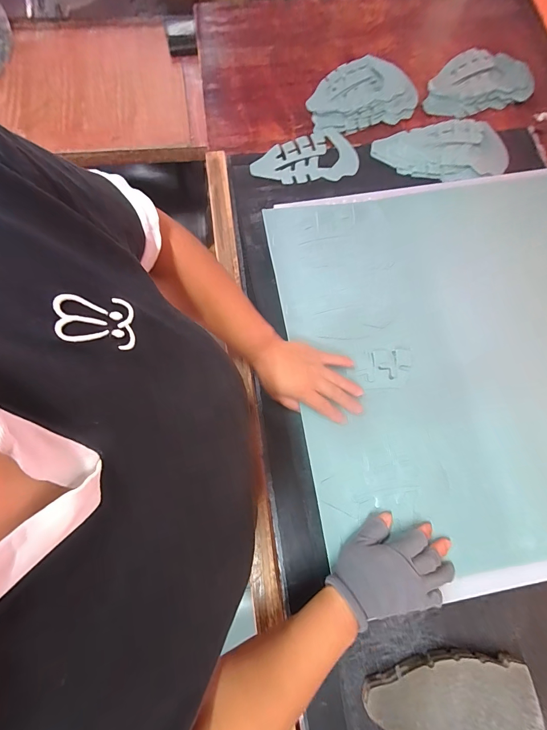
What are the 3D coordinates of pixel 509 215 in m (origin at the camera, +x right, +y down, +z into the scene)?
(0.387, -0.246, 0.533)

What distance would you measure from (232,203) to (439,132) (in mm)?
401

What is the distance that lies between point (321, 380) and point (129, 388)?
0.920 ft

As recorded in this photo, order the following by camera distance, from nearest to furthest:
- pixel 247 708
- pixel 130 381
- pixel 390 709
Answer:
pixel 130 381, pixel 247 708, pixel 390 709

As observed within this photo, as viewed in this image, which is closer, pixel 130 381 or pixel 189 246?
pixel 130 381

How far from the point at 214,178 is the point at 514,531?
2.213 ft

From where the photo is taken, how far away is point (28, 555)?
0.420ft

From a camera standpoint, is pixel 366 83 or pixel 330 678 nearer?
pixel 330 678

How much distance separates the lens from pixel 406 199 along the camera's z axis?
535 millimetres

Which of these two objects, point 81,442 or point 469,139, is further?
point 469,139

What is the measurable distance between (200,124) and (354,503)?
0.940 meters

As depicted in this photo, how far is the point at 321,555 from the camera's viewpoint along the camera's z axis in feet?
1.365

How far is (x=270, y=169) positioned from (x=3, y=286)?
0.549m

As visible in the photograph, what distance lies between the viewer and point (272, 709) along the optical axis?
283mm

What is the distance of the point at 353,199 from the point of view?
53.7 cm

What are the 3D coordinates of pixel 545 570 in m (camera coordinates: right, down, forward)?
(0.336, 0.254, 0.398)

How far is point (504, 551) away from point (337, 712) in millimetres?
274

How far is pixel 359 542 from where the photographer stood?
37.3 centimetres

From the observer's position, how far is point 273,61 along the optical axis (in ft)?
2.157

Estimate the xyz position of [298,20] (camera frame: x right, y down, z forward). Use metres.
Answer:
(0.052, -0.728, 0.686)

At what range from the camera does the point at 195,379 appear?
0.695 ft

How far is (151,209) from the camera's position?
0.959ft

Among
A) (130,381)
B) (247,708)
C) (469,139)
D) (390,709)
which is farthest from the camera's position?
(469,139)
